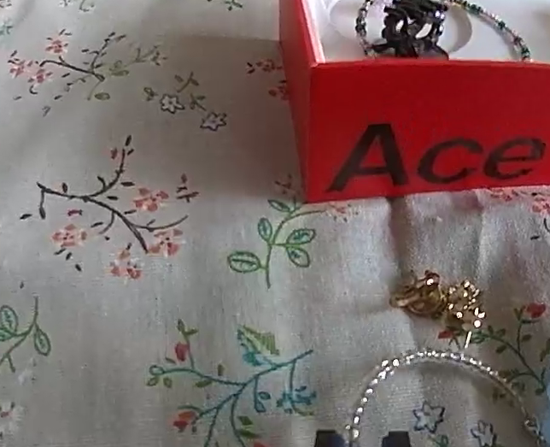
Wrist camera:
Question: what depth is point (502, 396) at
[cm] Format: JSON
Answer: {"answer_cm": 13.2}

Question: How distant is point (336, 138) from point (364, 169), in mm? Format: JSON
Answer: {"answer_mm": 17}

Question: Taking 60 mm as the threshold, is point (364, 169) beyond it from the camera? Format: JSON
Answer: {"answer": true}

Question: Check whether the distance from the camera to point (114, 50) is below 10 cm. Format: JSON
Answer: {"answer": false}

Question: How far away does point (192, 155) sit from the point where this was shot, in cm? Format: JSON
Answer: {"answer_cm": 18.0}

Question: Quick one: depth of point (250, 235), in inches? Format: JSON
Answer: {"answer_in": 6.3}

